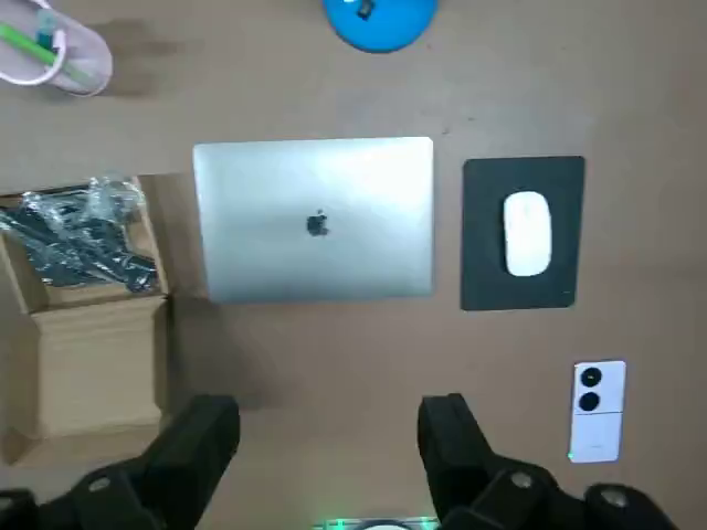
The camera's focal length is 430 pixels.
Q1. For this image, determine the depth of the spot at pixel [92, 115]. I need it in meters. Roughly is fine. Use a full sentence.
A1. From where the picture was taken, the spot at pixel [92, 115] is about 0.54 meters away.

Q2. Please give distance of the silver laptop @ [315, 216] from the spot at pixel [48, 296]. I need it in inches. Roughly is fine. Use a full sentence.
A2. The segment joining the silver laptop @ [315, 216] and the spot at pixel [48, 296] has a length of 15 inches.

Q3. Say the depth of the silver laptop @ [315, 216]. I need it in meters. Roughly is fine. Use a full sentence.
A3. From where the picture was taken, the silver laptop @ [315, 216] is about 0.56 meters away.

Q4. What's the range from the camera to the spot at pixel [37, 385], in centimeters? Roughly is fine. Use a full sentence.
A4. The z-distance from the camera to the spot at pixel [37, 385] is 55 centimeters.

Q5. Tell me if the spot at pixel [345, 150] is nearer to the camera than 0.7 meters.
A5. yes

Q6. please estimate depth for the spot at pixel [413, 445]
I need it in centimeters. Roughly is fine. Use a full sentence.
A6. Along the camera's viewing axis, the spot at pixel [413, 445] is 65 centimeters out.

